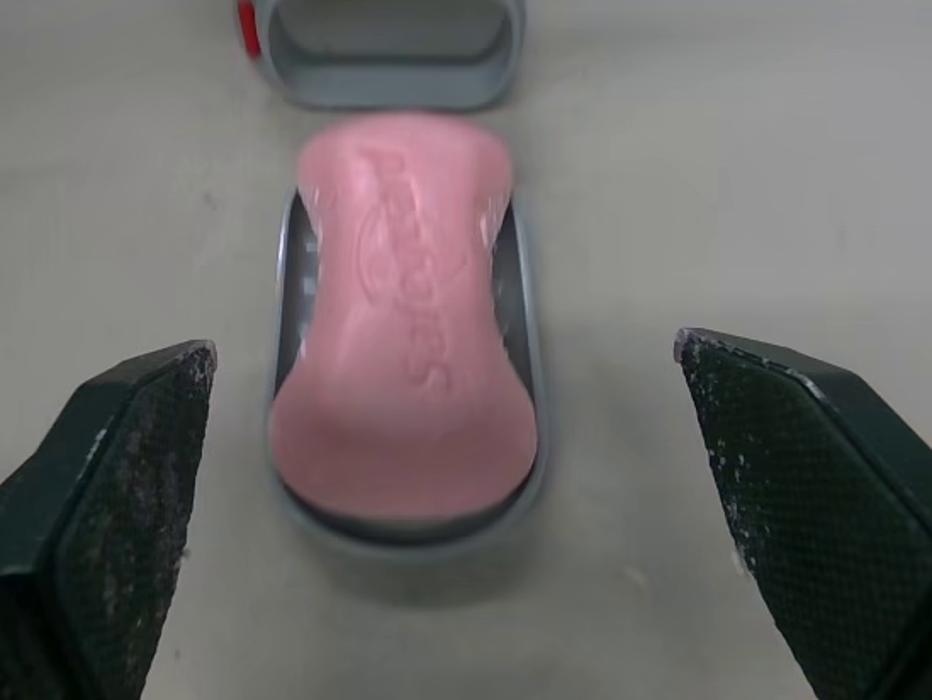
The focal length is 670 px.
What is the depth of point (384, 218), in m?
0.129
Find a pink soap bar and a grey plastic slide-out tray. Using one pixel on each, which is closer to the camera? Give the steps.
Pink soap bar: at (404, 415), depth ≈ 10.8 cm
Grey plastic slide-out tray: at (515, 310), depth ≈ 14.3 cm
Comparison: 10.8 < 14.3
Answer: pink soap bar
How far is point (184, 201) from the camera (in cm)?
17.1
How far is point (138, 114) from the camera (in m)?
0.187
